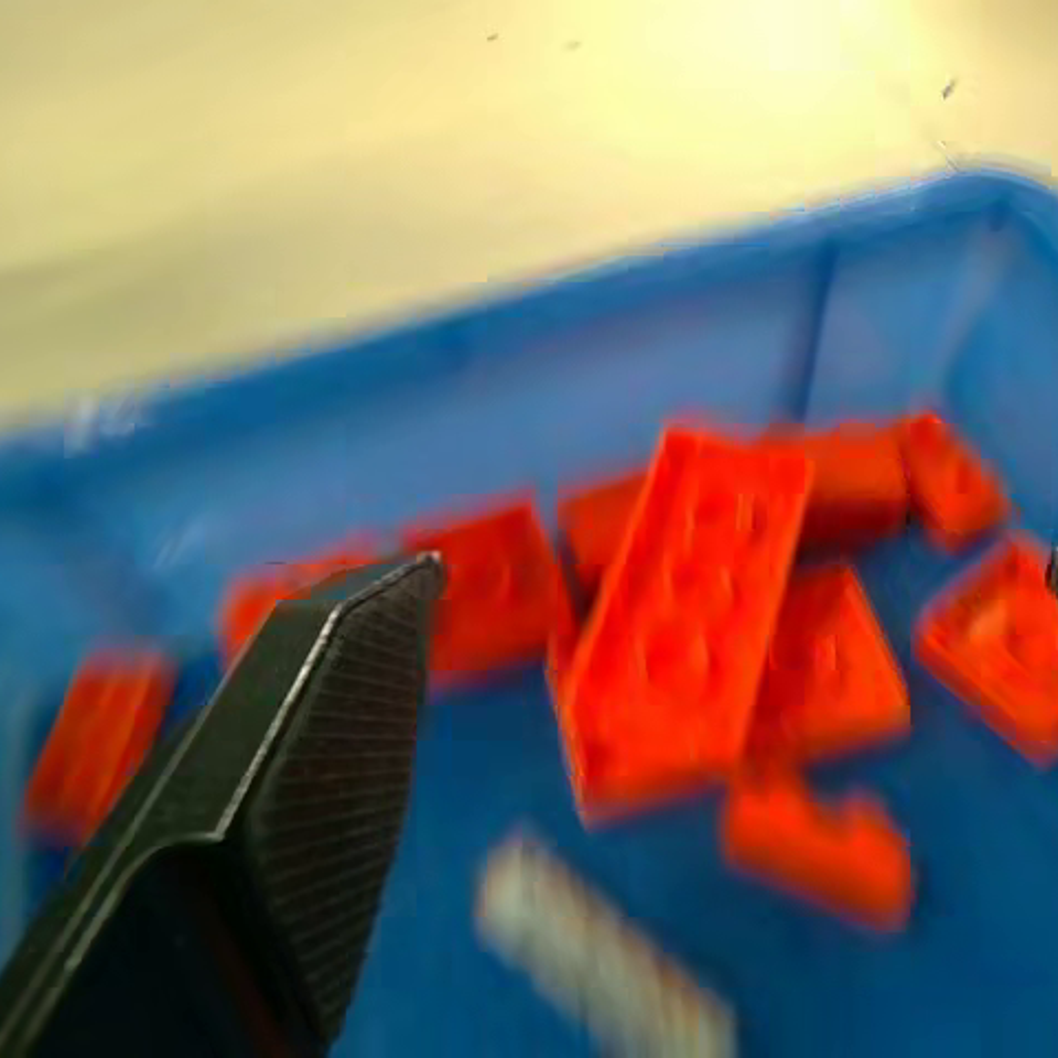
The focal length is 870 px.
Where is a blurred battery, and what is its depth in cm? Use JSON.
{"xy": [587, 951], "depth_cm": 14.9}
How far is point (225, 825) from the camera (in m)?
0.06
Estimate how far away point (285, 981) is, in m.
0.06
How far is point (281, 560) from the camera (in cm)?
18.2
